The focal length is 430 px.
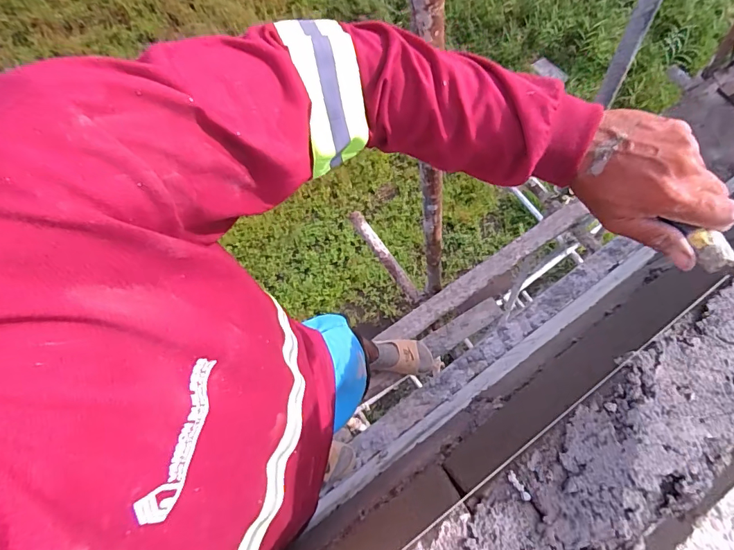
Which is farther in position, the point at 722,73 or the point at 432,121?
the point at 722,73

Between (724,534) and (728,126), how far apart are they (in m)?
1.58

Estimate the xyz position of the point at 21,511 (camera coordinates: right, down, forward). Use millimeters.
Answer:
(-139, 95, 184)

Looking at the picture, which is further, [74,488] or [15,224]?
[74,488]

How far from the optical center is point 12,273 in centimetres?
17.8

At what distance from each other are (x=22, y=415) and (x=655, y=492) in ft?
1.33

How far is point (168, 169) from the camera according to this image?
0.773 ft

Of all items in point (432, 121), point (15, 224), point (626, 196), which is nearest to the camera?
point (15, 224)

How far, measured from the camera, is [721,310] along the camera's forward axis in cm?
35.6

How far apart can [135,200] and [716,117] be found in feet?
6.94

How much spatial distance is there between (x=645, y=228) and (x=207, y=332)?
0.33 meters

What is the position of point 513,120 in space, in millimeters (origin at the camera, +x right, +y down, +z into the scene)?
(119, -125, 339)

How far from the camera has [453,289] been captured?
151.1 cm

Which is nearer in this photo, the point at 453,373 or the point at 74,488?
the point at 74,488

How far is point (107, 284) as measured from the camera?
0.21 metres

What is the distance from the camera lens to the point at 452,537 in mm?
329

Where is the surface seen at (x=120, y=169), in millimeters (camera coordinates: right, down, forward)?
(-116, -50, 207)

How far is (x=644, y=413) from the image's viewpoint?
0.34 metres

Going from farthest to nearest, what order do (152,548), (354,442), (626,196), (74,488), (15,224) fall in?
(354,442) > (626,196) > (152,548) > (74,488) > (15,224)

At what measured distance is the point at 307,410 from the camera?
0.48m

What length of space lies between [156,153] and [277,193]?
4.68 inches

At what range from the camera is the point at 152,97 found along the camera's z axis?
0.23 meters

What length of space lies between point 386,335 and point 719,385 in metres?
1.19
